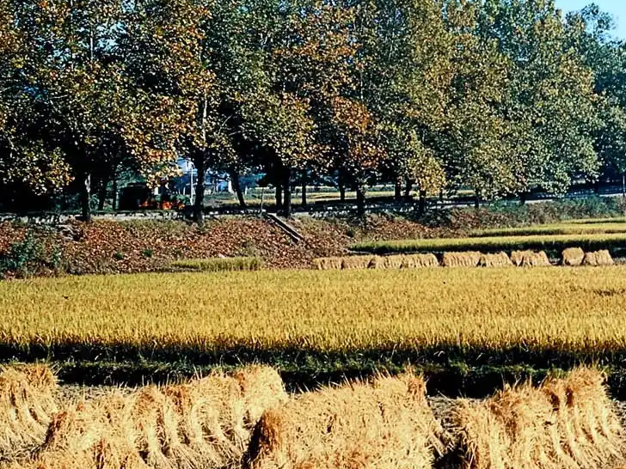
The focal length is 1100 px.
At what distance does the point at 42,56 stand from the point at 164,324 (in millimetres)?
19492

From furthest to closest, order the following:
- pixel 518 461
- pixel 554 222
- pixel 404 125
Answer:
1. pixel 554 222
2. pixel 404 125
3. pixel 518 461

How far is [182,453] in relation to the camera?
1231cm

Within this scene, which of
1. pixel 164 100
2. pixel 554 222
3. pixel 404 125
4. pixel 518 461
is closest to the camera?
pixel 518 461

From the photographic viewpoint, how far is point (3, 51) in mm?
35259

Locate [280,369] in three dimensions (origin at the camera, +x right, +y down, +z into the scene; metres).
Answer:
(-0.48, 2.10, 17.20)

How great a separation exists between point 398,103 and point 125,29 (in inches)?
594

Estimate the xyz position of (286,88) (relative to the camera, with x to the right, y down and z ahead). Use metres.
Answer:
(-1.07, -6.41, 49.01)

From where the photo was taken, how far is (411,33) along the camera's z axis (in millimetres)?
52445

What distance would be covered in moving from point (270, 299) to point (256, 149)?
23198 millimetres

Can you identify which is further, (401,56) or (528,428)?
(401,56)

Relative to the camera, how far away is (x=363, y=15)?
52.6 meters

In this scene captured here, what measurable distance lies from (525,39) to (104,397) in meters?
58.0

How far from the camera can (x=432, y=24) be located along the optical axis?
53345 millimetres

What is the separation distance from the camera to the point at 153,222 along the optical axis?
135 feet

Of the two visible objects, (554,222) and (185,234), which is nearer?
(185,234)

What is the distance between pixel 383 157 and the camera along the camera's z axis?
1945 inches

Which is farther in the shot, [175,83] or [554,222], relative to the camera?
[554,222]

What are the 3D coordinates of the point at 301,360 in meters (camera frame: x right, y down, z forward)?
(-0.16, 2.01, 17.60)

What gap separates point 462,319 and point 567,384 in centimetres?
736

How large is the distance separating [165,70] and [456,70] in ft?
70.5

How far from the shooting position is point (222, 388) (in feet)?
44.7

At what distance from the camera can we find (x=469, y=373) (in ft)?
53.1
